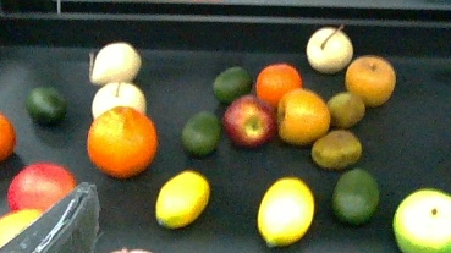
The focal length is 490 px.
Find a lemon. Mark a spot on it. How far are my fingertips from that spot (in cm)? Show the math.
Where the fingertips would meet: pixel (291, 203), depth: about 10.0 cm
Lemon: pixel (287, 212), depth: about 57.1 cm
Ahead = object depth - fingertip depth = 57.1 - 10.0 = 47.1 cm
Right of the fingertips: about 3.3 cm
Down from the fingertips: about 11.6 cm
Straight-line distance = sqrt(ahead^2 + right^2 + down^2) = sqrt(47.1^2 + 3.3^2 + 11.6^2) = 48.6 cm
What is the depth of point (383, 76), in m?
0.844
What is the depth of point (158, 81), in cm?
93.0
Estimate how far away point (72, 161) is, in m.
0.723
